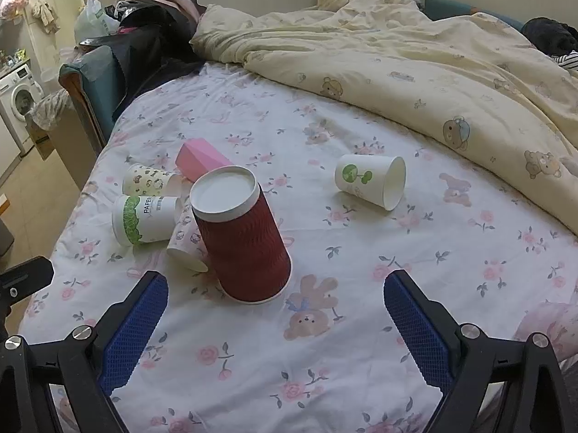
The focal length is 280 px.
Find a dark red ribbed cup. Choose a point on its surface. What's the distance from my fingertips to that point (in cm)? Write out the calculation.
Where the fingertips would meet: pixel (277, 272), depth ≈ 12.9 cm
Dark red ribbed cup: pixel (239, 232), depth ≈ 22.3 cm
Forward = object depth - fingertip depth = 22.3 - 12.9 = 9.4 cm
Right of the fingertips ≈ -2.9 cm
Down from the fingertips ≈ -0.6 cm
Distance = √(forward² + right² + down²) = √(9.4² + (-2.9)² + (-0.6)²) = 9.9 cm
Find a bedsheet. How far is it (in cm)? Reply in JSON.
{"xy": [247, 394], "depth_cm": 19.6}
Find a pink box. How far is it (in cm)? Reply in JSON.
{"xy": [198, 156], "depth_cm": 40.1}
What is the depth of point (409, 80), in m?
0.47
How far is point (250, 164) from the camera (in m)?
0.47
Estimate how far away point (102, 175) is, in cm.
45.9
